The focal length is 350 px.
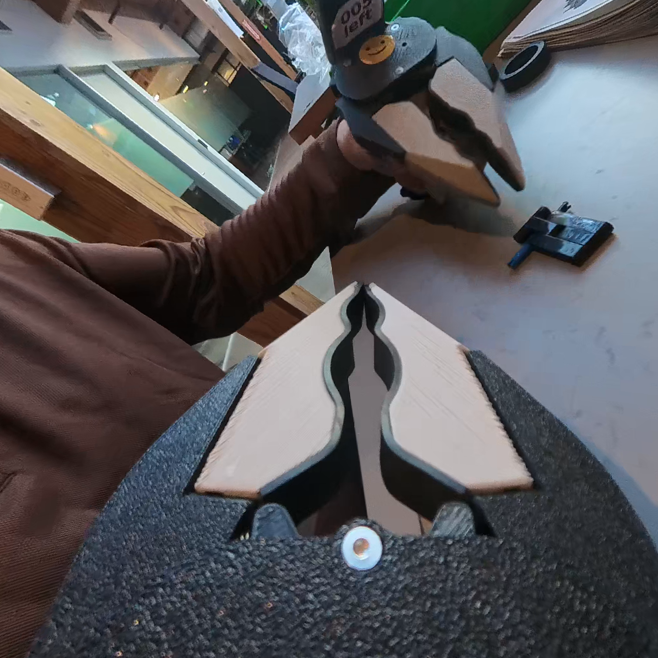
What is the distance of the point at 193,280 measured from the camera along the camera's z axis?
429 mm

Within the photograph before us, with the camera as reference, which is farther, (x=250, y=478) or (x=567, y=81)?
(x=567, y=81)

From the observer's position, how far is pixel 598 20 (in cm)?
23.4

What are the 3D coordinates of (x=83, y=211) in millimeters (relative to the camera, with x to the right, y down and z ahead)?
(-547, -269, 861)

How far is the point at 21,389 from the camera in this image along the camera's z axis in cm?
24.8

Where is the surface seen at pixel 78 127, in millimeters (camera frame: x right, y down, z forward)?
(-579, -476, 890)

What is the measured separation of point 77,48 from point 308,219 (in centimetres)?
560.2

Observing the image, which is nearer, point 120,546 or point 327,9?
point 120,546

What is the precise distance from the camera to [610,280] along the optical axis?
153 mm

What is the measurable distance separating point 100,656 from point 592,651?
2.30 inches

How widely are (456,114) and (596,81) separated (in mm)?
121

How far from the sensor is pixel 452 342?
9.8 centimetres

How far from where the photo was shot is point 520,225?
21.6 cm

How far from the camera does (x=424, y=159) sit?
202 mm

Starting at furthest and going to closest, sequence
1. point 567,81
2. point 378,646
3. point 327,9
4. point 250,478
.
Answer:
point 567,81
point 327,9
point 250,478
point 378,646

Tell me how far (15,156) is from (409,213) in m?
0.877

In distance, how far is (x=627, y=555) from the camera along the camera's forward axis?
0.051m

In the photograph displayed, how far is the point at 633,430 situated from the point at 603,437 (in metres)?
0.010

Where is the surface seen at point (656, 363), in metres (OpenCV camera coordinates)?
(0.128, 0.013, 0.124)

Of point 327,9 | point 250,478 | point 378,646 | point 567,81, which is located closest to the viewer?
point 378,646

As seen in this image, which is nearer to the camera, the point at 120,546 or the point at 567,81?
the point at 120,546

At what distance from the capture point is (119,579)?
56 mm

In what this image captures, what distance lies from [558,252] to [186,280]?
0.378 m
